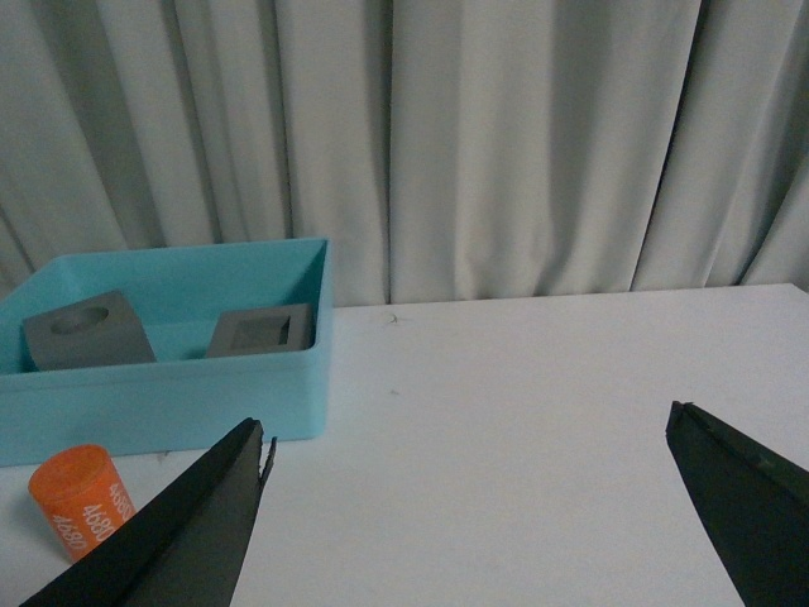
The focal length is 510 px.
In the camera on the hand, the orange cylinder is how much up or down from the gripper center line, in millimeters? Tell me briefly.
About 192 mm down.

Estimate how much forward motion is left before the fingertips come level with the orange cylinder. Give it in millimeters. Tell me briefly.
About 146 mm along the axis.

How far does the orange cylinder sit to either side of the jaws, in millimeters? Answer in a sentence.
It's 221 mm left.

